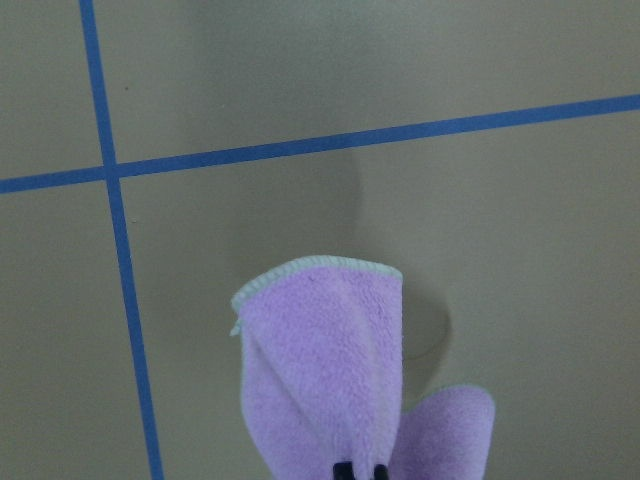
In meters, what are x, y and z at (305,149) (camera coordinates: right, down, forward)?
(-0.011, -0.063, 0.326)

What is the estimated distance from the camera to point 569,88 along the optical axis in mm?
310

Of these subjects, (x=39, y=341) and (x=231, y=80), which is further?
(x=39, y=341)

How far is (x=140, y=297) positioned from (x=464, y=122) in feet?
0.87

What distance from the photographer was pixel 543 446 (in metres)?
0.34

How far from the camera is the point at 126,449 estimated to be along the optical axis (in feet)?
1.17

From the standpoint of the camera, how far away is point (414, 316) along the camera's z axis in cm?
33.2

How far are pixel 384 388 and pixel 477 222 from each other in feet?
0.59

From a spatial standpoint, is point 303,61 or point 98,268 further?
point 98,268

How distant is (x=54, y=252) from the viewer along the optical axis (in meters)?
0.34

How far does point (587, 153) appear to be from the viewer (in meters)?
0.31

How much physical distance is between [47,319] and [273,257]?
0.589 ft

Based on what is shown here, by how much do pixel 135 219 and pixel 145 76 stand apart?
0.10 meters

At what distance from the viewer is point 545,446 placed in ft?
1.11

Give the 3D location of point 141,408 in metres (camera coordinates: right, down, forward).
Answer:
(-0.137, 0.129, 0.352)

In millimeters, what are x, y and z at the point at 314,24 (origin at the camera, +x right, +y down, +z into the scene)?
(-5, -146, 316)

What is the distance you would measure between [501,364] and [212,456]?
0.23 metres

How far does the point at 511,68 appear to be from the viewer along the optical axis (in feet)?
1.02

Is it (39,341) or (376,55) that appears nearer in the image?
(376,55)

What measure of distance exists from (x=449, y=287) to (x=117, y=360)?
25.3 cm

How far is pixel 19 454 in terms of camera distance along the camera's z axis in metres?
0.36
